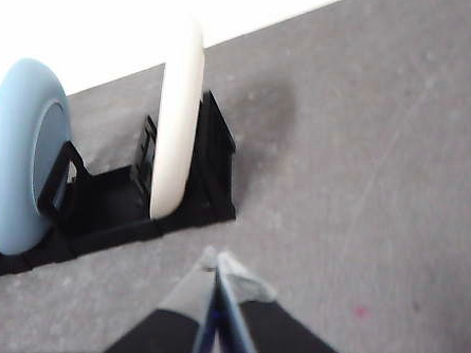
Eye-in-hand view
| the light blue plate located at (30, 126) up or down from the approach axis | Down |
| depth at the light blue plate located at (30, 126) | 422 millimeters |
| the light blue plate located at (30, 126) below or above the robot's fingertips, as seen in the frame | Above |
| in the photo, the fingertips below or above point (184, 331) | Above |
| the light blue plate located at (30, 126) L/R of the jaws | Left |
